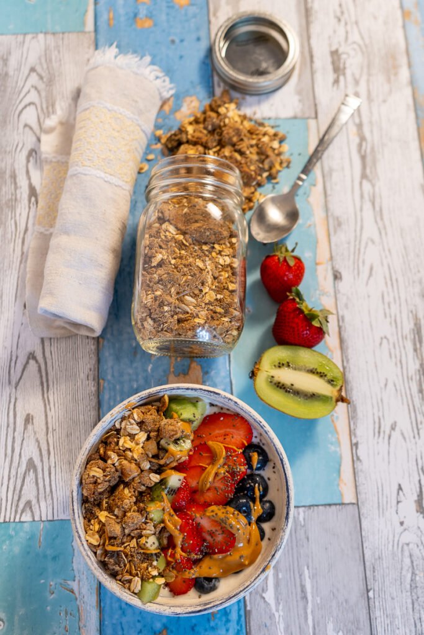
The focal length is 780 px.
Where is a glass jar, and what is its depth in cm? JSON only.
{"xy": [190, 259], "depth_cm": 51.9}
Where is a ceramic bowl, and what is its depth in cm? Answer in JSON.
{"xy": [272, 528], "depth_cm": 51.1}
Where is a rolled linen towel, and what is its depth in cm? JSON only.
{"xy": [98, 191], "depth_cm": 55.8}
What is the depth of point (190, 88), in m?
0.609
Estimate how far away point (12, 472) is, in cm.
56.8
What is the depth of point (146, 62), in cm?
59.9
